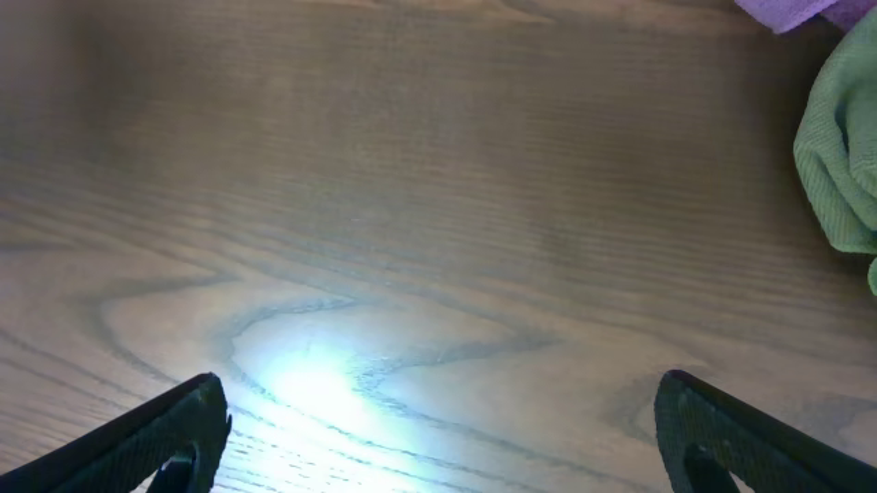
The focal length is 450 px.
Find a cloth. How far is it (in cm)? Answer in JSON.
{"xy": [836, 141], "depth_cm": 21.1}
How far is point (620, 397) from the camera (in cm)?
23.7
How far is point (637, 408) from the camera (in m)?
0.235
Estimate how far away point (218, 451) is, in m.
0.094
